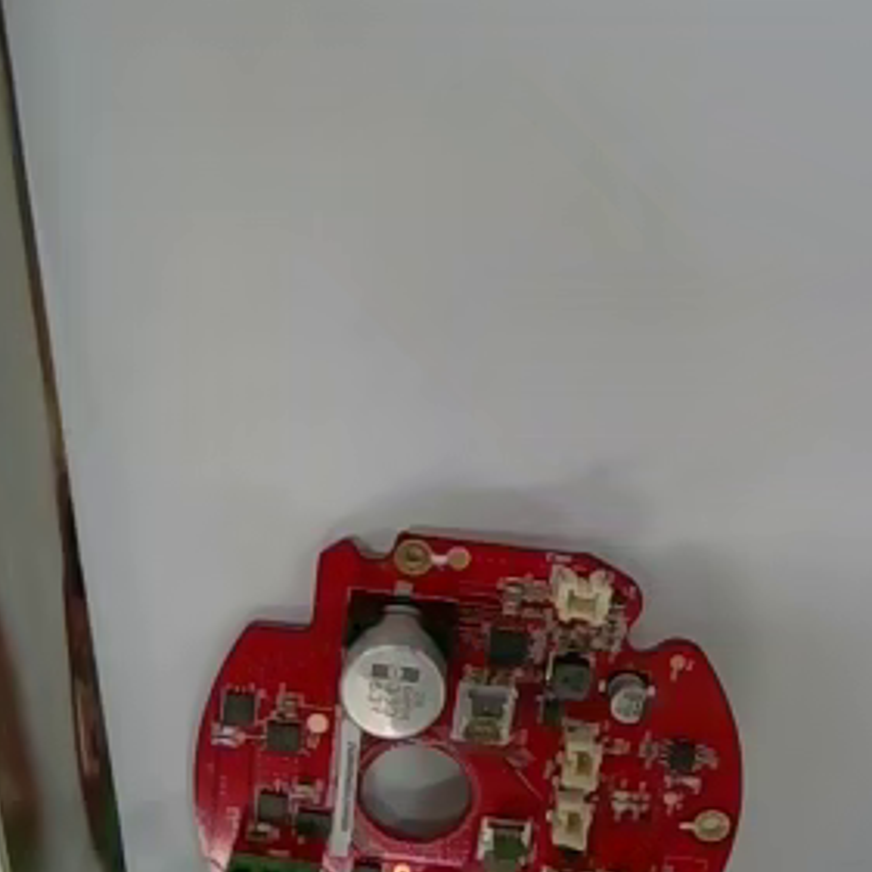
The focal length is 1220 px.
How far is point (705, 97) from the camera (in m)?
0.18
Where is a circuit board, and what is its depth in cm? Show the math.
Pixel: (575, 786)
Edges: (207, 712), (726, 848)
Size in the image = sqrt((726 - 207)**2 + (848 - 712)**2) = 537 px
True size ~ 8.9 cm
Distance from the camera = focal length * true size / size in the image = 1220 * 8.9 / 537 = 20.2 cm
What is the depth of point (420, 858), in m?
0.20
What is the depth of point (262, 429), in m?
0.19
